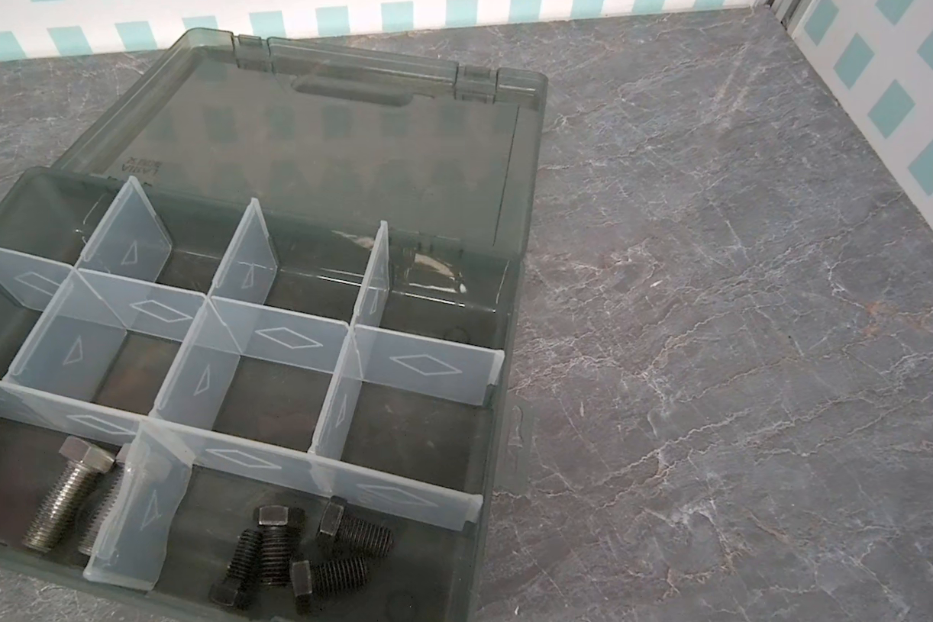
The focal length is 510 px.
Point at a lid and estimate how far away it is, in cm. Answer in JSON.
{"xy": [357, 136], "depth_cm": 38.3}
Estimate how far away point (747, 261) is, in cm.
32.8
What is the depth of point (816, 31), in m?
0.471
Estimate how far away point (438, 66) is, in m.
0.406
